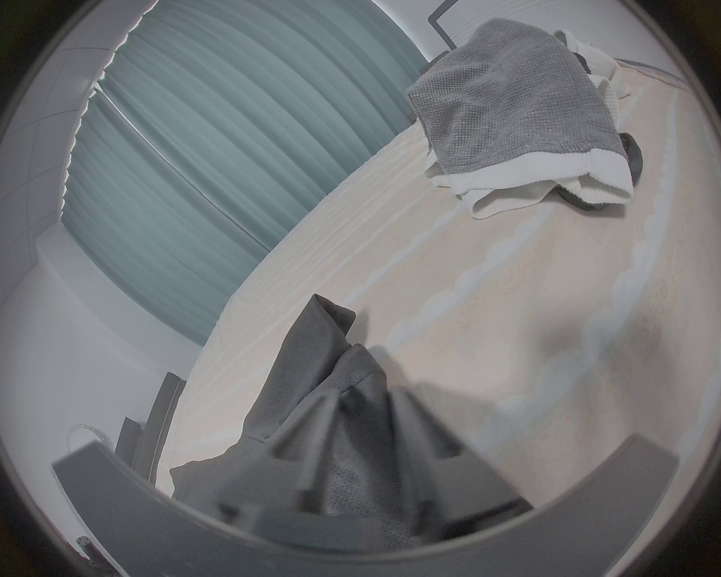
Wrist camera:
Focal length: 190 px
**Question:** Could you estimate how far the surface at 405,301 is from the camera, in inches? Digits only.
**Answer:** 5.8

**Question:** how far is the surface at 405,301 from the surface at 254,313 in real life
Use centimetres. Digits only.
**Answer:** 42.5

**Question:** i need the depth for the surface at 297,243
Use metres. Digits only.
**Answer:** 0.599

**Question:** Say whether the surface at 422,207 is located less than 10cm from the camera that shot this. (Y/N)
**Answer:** N

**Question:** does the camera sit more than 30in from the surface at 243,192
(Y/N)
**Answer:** Y

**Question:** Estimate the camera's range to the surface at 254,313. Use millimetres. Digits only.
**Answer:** 445

